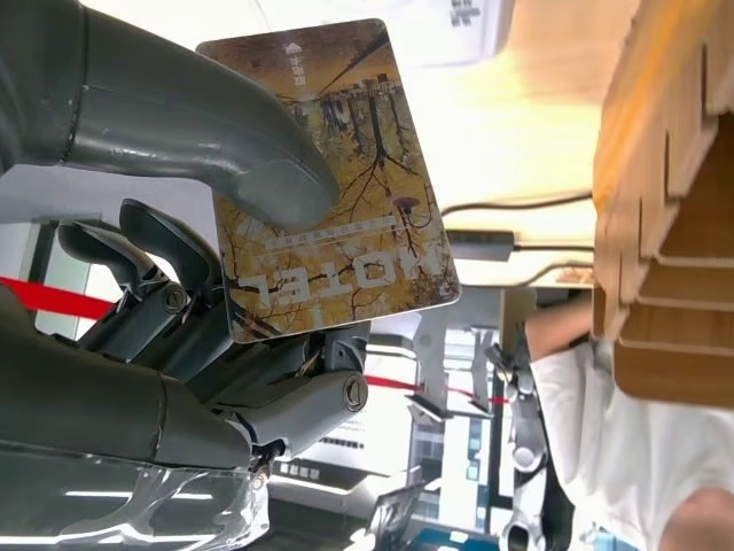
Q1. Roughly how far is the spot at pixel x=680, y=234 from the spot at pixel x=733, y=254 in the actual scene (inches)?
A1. 0.6

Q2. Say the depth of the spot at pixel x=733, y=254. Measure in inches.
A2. 6.1

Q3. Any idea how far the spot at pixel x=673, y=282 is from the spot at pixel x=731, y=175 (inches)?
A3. 1.4

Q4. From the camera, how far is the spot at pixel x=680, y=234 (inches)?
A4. 6.3

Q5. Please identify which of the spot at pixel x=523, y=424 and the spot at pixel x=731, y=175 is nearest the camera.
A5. spot at pixel x=731, y=175

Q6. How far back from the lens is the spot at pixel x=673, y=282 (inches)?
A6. 6.8

